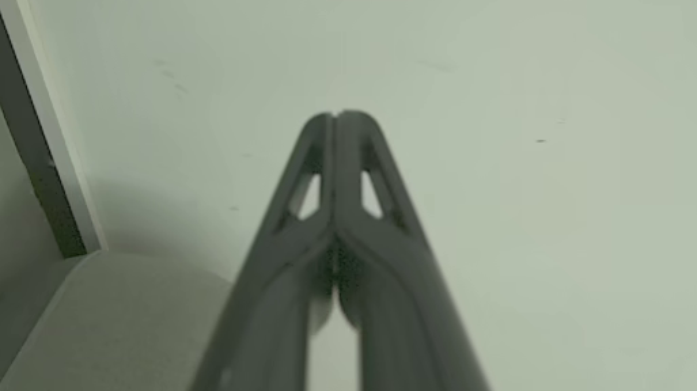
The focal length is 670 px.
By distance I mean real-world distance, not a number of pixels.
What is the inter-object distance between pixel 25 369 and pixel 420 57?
1.541ft

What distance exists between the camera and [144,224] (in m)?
0.839

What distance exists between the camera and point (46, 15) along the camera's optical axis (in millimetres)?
661

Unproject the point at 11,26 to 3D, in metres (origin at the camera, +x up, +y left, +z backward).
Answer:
(0.181, 0.361, -0.672)

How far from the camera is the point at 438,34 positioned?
0.586 metres

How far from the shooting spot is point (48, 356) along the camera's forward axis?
2.059 feet

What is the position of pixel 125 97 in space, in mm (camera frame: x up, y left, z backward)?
(115, 257, -743)

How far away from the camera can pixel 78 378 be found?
0.617 metres

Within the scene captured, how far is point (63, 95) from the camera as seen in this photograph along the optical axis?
745 mm

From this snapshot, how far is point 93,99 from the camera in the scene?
751 millimetres

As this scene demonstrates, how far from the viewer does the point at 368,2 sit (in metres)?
0.596

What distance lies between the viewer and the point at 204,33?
0.667m

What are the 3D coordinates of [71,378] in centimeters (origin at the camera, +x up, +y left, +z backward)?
(-16.7, 25.5, -61.6)

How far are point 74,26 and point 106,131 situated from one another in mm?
152
